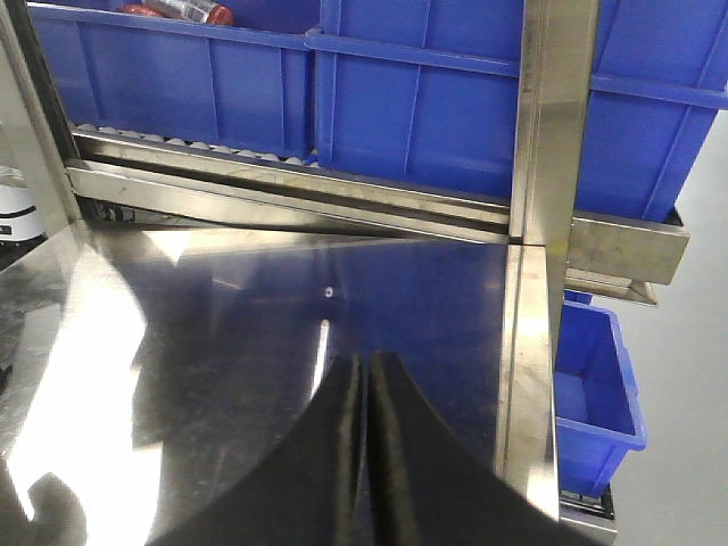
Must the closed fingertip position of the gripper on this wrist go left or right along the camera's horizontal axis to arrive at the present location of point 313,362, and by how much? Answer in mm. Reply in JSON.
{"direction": "left", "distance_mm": 42}

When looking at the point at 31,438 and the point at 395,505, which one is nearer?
the point at 395,505

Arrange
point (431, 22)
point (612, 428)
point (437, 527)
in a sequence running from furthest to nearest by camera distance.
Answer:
point (612, 428) > point (431, 22) > point (437, 527)

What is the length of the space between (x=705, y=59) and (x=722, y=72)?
22mm

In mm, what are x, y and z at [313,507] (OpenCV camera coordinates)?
(-6, 29, 64)

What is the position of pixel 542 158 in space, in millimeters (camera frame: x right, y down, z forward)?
(183, -97, 574)

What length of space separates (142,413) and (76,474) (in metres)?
0.062

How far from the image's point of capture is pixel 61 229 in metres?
0.782

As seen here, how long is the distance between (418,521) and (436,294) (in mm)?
505

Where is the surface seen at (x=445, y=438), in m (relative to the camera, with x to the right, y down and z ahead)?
(0.012, 0.028, 0.084)

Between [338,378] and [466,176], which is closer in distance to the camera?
[338,378]

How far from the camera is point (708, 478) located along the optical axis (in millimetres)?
1266

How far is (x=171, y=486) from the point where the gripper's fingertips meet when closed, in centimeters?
32.1

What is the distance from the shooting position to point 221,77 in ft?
2.490

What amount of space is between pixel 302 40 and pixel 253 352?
39.8 centimetres

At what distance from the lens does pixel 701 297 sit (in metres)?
1.835

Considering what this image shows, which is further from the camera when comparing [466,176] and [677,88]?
[466,176]

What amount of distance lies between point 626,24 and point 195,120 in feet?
1.840

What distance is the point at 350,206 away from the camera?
2.303 ft

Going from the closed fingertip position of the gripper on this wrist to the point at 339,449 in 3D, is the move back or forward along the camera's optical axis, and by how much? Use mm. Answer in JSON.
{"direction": "back", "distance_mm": 41}

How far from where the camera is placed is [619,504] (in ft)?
4.044

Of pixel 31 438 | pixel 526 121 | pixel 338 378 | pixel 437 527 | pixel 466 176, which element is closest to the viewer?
pixel 437 527

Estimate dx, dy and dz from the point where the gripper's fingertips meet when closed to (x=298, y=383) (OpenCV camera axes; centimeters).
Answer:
(-5.3, 7.7, 34.0)

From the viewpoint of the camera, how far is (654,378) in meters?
1.544

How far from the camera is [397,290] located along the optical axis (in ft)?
1.878

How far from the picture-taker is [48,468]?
40.2 cm

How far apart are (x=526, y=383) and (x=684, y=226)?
340mm
